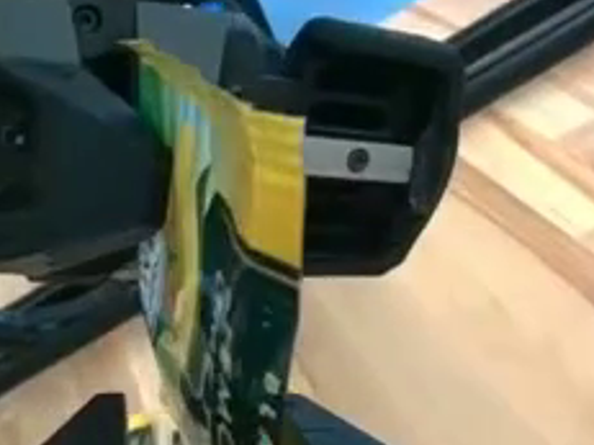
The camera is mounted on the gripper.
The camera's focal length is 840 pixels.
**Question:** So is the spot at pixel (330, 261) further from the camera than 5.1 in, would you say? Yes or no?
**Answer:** yes

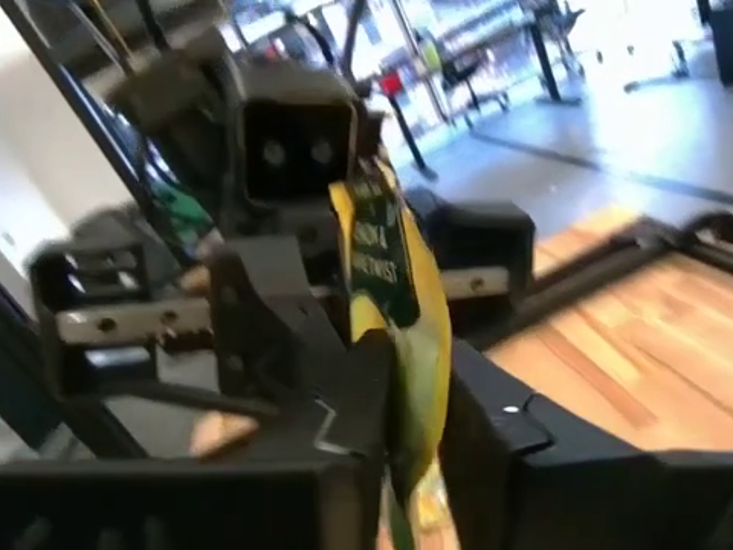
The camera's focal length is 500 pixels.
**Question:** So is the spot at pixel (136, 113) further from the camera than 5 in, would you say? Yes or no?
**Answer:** yes

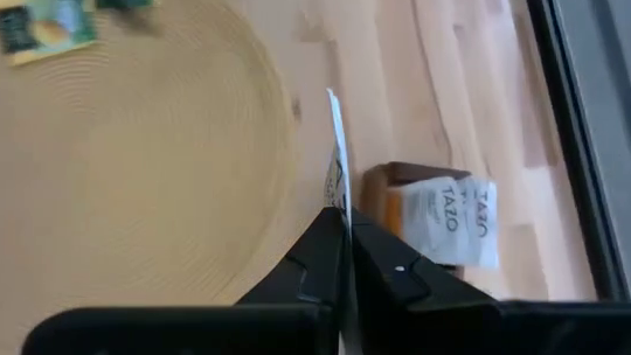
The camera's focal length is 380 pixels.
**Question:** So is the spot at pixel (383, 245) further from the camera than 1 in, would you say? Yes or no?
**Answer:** yes

